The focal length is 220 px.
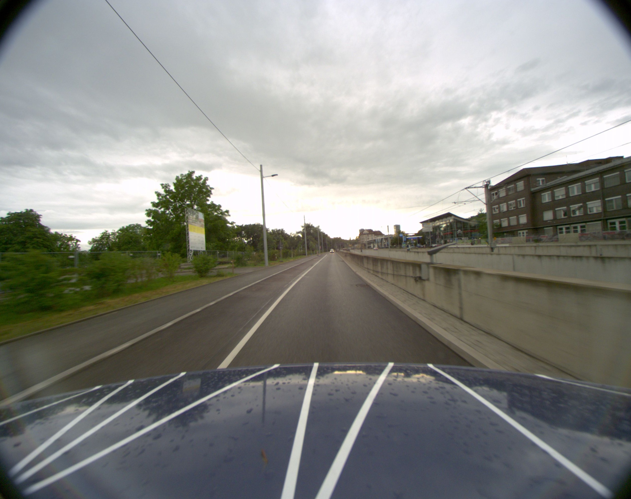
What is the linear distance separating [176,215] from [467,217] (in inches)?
3415

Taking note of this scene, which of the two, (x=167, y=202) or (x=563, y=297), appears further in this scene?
(x=167, y=202)

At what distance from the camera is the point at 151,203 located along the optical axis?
37.3 metres

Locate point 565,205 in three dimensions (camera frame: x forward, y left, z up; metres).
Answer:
(42.80, -48.14, 8.89)

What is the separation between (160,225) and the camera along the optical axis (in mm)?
38850

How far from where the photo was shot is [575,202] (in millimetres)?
41008

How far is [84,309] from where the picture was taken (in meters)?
6.92

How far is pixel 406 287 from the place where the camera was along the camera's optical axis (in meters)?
6.80

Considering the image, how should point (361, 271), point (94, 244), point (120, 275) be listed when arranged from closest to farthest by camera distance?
1. point (120, 275)
2. point (361, 271)
3. point (94, 244)

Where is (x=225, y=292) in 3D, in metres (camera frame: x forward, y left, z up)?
(9.13, 3.76, -1.65)

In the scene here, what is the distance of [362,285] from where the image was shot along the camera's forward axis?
9854 millimetres

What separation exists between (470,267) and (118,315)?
2207 cm

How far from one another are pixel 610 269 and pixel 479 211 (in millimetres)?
78062

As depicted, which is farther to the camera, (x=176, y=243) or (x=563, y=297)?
(x=176, y=243)

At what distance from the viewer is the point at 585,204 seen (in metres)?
39.5

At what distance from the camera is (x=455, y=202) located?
22.1m

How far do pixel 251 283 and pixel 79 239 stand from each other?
9217 cm

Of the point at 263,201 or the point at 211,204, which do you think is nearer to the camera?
the point at 263,201

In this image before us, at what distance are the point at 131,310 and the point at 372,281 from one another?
8788 mm

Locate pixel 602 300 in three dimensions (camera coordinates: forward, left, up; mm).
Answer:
(9574, -12365, -2072)

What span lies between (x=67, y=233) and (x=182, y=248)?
59.9 metres

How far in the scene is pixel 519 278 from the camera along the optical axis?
1366 centimetres

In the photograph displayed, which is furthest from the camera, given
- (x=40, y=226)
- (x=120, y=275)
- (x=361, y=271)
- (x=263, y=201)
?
(x=40, y=226)
